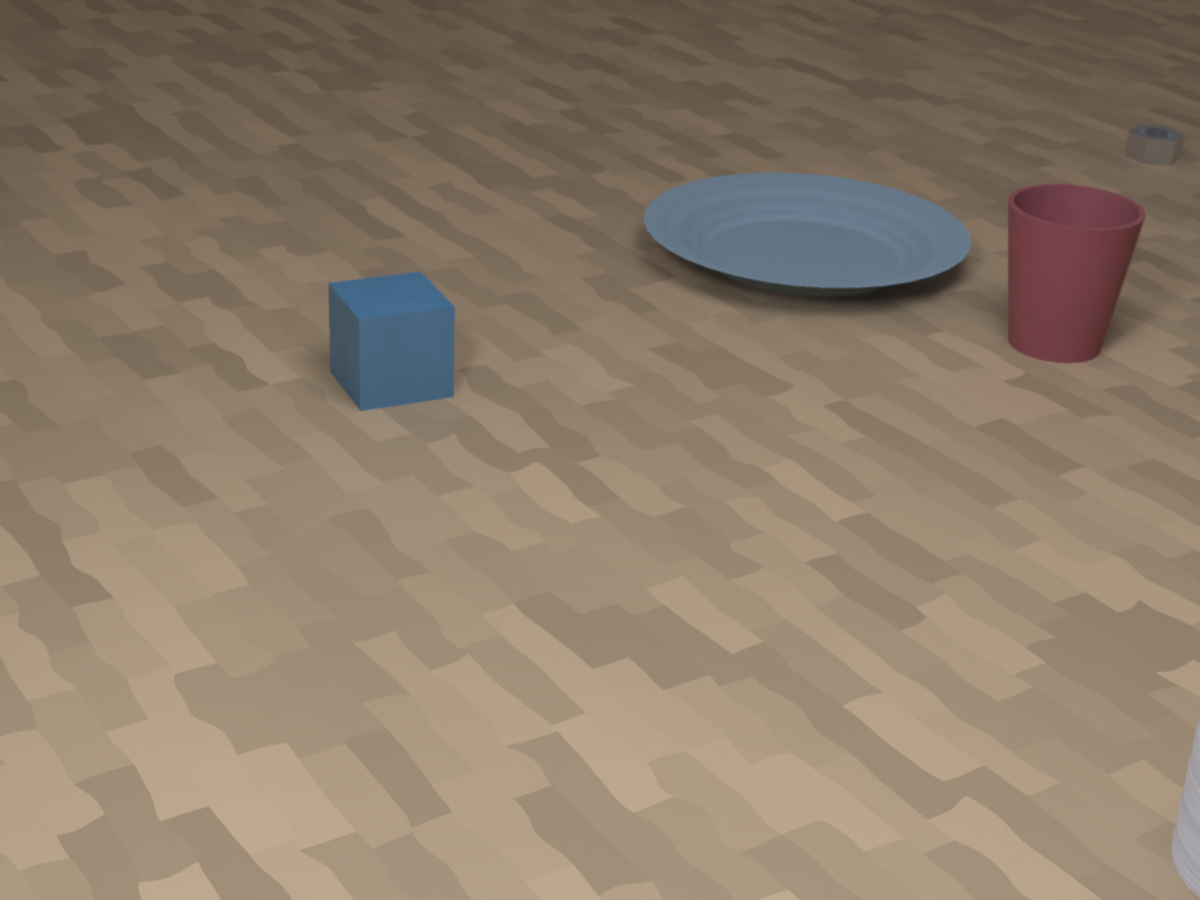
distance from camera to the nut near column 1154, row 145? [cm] Roughly 129.0 cm from the viewpoint.
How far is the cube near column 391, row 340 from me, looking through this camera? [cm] Approximately 90.3 cm.
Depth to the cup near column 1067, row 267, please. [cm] Roughly 96.7 cm.
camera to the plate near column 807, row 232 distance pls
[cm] Roughly 114.0 cm from the viewpoint.
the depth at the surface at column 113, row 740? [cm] Roughly 67.4 cm from the viewpoint.
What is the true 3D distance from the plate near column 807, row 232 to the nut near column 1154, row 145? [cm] Somewhere around 29.5 cm.
